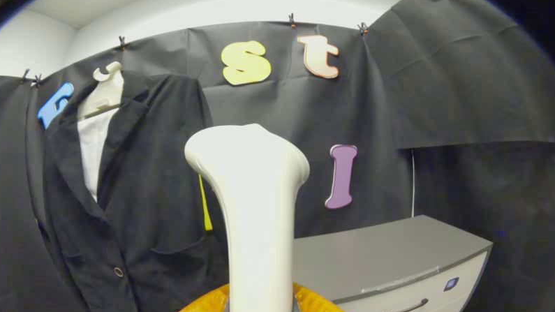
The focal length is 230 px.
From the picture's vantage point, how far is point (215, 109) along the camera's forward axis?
31.34 inches

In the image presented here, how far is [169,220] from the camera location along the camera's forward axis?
32.6 cm

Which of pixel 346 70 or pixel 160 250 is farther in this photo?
pixel 346 70

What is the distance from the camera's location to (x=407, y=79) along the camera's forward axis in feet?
2.45

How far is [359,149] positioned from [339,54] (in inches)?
20.56

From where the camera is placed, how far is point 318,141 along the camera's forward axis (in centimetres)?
86.7

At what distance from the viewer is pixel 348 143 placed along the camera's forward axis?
0.89 metres

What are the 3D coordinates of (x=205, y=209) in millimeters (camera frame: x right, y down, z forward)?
(-122, 102, 357)

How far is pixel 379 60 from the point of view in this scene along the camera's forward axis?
2.902ft

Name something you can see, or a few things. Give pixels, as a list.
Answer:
- hanger (108,87)

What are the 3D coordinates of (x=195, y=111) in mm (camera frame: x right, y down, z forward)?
(-152, -102, 399)

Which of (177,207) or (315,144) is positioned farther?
(315,144)

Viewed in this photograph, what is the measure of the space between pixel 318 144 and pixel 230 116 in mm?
353

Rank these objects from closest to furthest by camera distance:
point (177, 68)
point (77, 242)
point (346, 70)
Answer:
point (77, 242)
point (177, 68)
point (346, 70)

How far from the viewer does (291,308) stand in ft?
0.30

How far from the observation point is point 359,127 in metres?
0.91

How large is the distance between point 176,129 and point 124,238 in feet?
0.79

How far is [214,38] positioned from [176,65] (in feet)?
0.72
